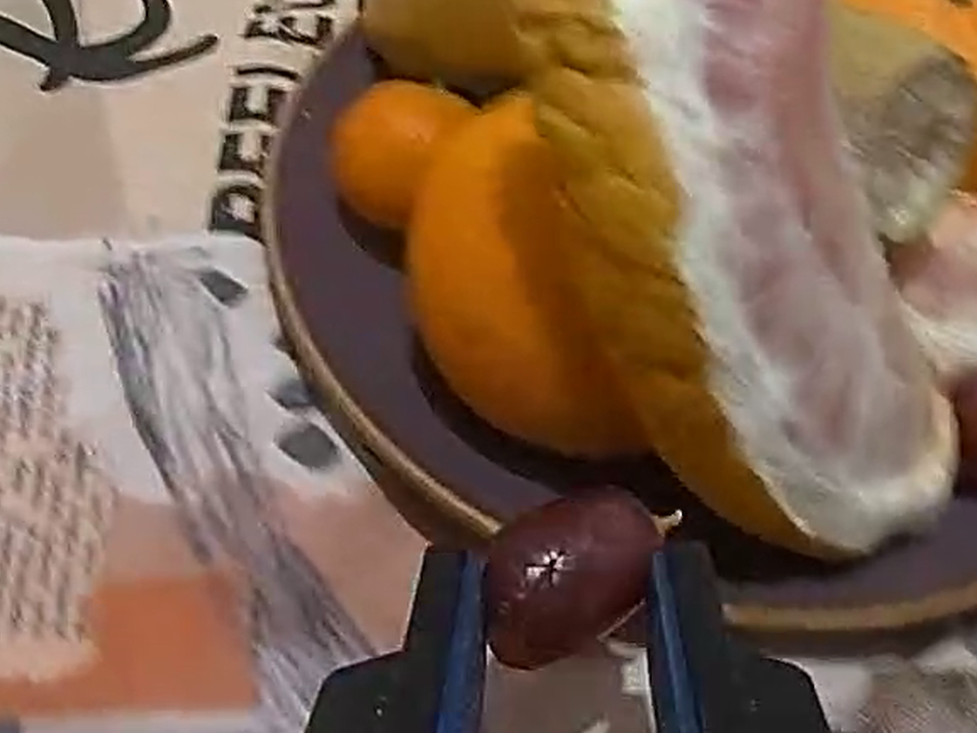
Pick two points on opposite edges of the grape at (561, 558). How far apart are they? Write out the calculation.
True size ≈ 1.7 cm
Edge pixels: (537, 507), (598, 638)
Size in the image = √((598 - 537)² + (638 - 507)²) = 145 px
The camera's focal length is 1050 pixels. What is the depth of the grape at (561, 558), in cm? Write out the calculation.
Depth = focal length × true size / size in the image = 1050 × 1.7 / 145 = 12.3 cm
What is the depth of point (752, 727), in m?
0.08
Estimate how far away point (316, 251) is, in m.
0.19
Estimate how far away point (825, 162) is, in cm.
14.2
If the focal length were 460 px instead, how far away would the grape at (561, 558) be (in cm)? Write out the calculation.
Depth = focal length × true size / size in the image = 460 × 1.7 / 145 = 5.4 cm
